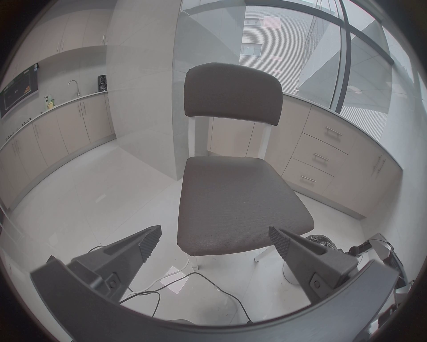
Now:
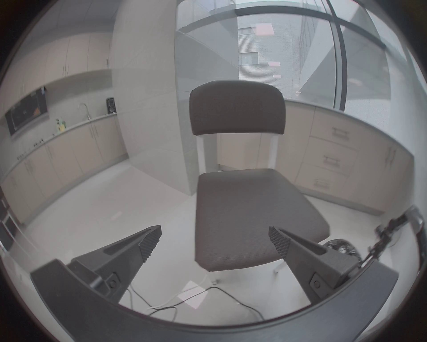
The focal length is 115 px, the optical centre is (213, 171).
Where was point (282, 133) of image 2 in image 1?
[276, 124]
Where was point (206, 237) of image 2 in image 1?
[190, 220]
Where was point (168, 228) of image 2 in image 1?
[152, 212]
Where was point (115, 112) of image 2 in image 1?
[105, 90]
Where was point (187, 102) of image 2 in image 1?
[182, 83]
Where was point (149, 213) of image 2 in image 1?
[134, 196]
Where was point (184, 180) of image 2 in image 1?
[172, 163]
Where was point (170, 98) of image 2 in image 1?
[165, 77]
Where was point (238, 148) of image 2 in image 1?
[229, 137]
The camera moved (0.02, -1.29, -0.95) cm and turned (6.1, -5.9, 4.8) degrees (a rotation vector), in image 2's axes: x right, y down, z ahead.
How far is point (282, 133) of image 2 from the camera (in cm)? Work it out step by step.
In image 1: (276, 124)
Lens distortion: too large to triangulate
Depth by eye ~ 44.5 cm
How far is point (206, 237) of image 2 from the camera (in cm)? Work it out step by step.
In image 1: (190, 220)
Lens distortion: too large to triangulate
Depth by eye ~ 23.9 cm
